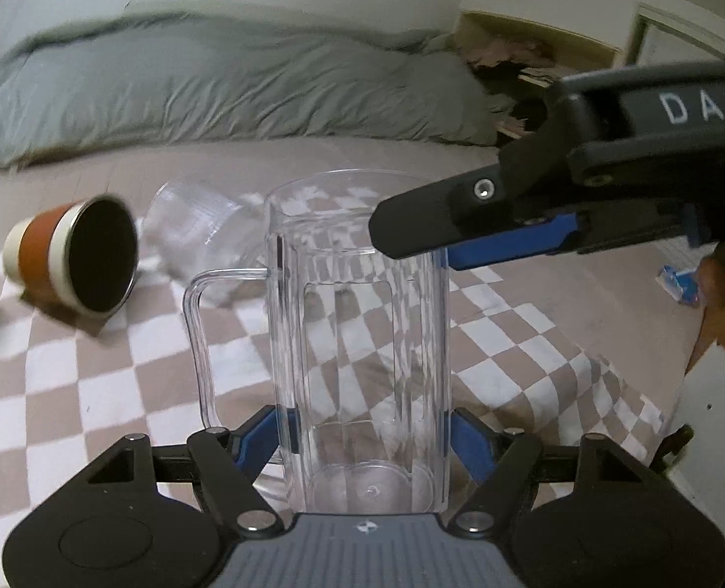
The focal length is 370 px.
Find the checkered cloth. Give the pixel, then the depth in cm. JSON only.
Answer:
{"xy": [94, 391], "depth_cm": 16.8}

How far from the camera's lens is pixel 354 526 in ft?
0.19

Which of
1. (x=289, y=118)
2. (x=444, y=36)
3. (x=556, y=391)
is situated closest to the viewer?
(x=556, y=391)

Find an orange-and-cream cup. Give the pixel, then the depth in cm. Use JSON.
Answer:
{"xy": [77, 258], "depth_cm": 18.3}

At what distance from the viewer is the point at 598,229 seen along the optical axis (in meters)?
0.12

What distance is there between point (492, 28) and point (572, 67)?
1.387 ft

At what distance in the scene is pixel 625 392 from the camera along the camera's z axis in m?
0.36

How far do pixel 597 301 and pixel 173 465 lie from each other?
2.145 feet

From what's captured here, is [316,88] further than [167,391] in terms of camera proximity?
Yes

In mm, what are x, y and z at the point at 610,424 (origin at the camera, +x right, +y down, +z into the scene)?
(262, 131, 308)

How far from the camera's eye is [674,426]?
1.112ft

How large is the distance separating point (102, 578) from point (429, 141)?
4.344 feet

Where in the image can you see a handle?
(194, 328)

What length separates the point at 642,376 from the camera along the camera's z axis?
1.333ft

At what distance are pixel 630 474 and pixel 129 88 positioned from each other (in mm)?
1003

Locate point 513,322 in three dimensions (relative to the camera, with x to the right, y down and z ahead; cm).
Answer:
(13.7, 2.5, 31.8)

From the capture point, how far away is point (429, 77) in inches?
49.29

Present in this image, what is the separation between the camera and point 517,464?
0.253 ft

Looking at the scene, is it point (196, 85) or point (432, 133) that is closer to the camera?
point (196, 85)

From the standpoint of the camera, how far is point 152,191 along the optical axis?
544 mm
